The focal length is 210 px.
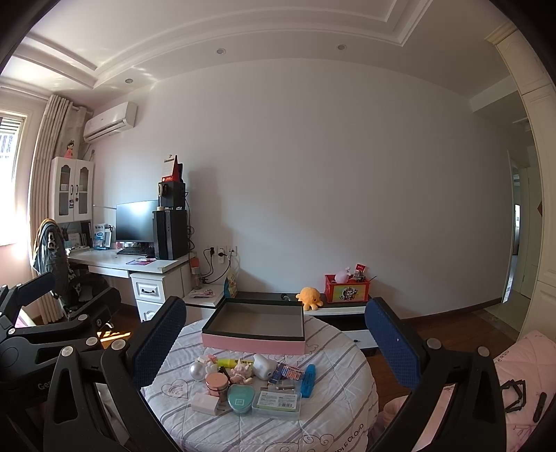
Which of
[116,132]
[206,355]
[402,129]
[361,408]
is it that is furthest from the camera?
[116,132]

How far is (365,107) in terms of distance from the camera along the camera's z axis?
61.51 inches

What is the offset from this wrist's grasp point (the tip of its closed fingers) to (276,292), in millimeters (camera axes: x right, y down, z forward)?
(20, 423, 1648)

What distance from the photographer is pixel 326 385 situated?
0.382 m

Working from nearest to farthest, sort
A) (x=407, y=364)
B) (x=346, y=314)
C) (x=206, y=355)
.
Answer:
1. (x=407, y=364)
2. (x=206, y=355)
3. (x=346, y=314)

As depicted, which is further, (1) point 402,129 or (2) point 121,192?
(2) point 121,192

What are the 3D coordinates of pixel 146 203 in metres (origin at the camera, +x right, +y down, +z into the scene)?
(-1.110, -0.305, 1.621)

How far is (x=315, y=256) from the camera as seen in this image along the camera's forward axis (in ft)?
5.662

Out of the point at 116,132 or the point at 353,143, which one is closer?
the point at 353,143

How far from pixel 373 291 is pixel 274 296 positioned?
2.896ft

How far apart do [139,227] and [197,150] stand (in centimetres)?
85.7

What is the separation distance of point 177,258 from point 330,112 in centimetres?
175.3

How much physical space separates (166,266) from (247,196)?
839 mm

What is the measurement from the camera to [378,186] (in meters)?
1.635

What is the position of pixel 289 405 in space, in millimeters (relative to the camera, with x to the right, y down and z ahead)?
(28, 308, 307)

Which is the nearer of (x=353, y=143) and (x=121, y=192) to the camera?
(x=353, y=143)

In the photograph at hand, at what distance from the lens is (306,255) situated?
1730 millimetres

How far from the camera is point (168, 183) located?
1.455 meters

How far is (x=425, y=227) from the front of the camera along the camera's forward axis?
163.2 centimetres

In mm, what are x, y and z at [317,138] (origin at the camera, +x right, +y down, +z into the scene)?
(363, -832, 1632)

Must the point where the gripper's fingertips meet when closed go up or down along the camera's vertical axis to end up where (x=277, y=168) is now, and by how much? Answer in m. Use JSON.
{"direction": "up", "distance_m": 0.601}

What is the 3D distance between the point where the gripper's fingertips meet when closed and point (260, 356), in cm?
39.2

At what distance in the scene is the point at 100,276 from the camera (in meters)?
1.567

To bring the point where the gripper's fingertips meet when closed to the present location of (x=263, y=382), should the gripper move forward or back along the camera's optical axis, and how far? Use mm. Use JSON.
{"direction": "forward", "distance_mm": 276}

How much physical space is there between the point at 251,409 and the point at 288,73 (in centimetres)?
226.4

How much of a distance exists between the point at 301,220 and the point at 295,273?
0.433 metres

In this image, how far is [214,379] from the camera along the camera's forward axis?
0.351 meters
